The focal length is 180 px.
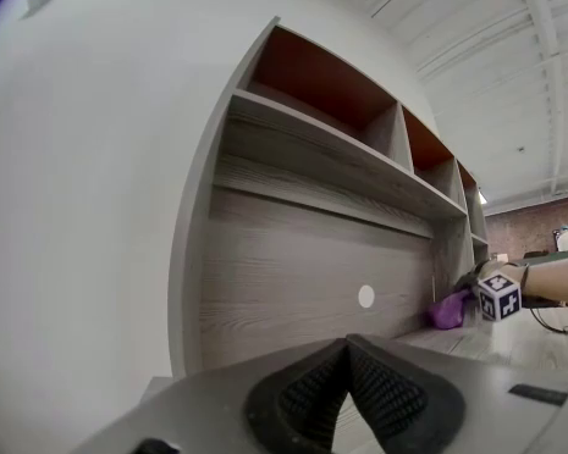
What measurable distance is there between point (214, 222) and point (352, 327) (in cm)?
31.2

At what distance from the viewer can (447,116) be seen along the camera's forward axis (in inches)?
62.95

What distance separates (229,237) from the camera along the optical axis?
11.04 inches

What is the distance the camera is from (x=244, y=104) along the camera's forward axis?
0.194 metres

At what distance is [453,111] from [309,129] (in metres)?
2.732

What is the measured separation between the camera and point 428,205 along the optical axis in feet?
1.180

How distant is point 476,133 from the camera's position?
5.253 ft

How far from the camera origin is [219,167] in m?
0.282

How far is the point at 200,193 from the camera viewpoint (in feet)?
0.573

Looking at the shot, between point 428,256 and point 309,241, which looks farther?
point 428,256

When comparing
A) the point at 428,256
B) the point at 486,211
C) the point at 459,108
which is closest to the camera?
the point at 428,256

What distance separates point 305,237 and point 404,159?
0.795 feet

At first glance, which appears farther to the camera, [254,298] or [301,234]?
[301,234]

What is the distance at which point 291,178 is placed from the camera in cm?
32.3

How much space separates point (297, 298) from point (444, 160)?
62.8cm

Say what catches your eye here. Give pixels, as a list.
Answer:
- white wall (82, 220)

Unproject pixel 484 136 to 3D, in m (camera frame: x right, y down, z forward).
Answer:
(2.770, -1.497, 1.568)

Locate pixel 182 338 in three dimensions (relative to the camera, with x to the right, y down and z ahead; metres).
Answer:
(-0.079, 0.078, 0.120)
